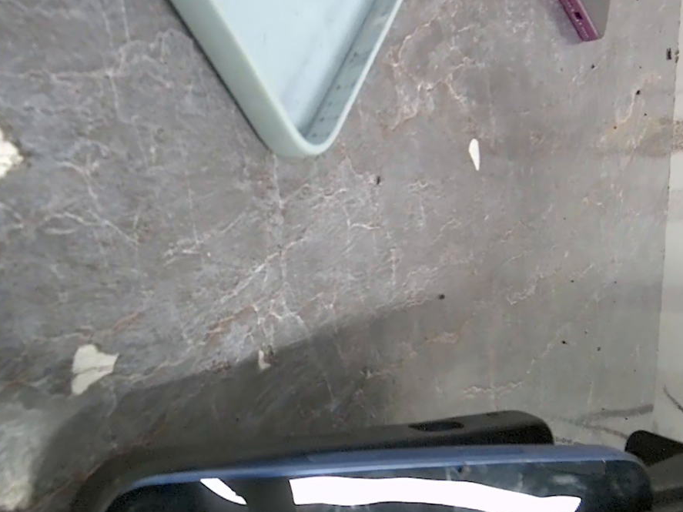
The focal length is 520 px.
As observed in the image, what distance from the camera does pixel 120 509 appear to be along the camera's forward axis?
0.088 metres

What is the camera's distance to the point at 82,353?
3.56 inches

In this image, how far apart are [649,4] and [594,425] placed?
298 mm

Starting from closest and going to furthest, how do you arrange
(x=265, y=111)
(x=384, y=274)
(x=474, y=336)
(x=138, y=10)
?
(x=138, y=10)
(x=265, y=111)
(x=384, y=274)
(x=474, y=336)

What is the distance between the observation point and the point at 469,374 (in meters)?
0.237

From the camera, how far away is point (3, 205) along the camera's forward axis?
0.254 feet

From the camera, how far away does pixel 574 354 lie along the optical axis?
0.356 meters

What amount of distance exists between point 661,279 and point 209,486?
563 millimetres

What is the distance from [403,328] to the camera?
0.191 m

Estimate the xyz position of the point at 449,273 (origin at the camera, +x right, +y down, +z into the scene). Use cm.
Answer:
(3.8, 0.7, 21.8)

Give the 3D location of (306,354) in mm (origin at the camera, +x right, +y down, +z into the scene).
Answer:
(-11, 26, 147)

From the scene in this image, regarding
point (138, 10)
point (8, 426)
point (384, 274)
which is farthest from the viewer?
point (384, 274)

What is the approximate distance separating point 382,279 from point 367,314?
12mm

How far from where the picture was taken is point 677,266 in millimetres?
660

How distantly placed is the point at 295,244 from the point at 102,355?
2.45 inches

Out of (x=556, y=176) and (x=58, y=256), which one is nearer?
(x=58, y=256)

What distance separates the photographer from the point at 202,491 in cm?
9.8

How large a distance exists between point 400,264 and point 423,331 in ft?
0.095

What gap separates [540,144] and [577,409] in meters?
0.169

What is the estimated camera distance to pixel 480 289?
0.242 meters

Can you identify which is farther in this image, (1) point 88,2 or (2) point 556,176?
(2) point 556,176

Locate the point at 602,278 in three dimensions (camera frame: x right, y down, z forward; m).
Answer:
(0.164, 0.015, 0.400)

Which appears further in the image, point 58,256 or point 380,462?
point 380,462
